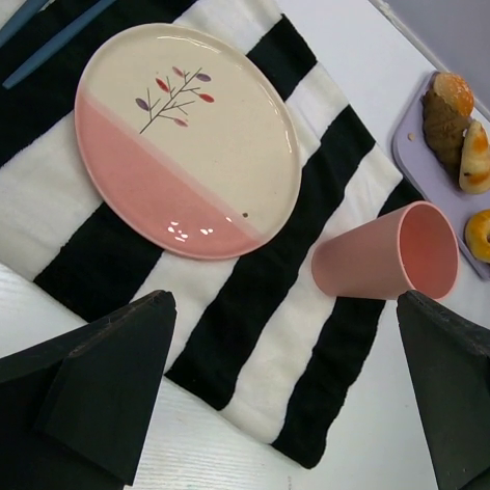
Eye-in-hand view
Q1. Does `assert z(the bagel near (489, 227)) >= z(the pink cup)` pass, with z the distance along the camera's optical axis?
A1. yes

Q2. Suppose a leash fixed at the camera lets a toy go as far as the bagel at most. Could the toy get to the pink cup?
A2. yes

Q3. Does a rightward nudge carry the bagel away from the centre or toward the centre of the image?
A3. away from the centre

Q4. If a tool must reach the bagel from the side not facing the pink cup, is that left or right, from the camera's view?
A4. right

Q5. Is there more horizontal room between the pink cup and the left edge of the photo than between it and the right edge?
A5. yes

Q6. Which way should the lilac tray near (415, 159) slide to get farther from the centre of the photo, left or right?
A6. right

